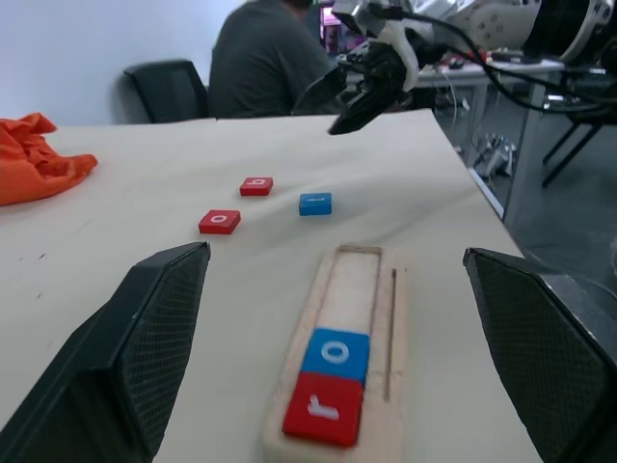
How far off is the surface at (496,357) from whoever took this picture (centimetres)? Close to 8.7 cm.
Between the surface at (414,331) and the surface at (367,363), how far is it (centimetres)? Close to 3.9 cm.
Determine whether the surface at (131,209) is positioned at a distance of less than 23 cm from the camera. No.
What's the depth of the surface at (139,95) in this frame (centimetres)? It's about 97.3 cm away.
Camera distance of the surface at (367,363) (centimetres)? Roughly 18.4 cm from the viewpoint.
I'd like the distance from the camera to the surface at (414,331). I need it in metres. I'd estimate 0.208 m.
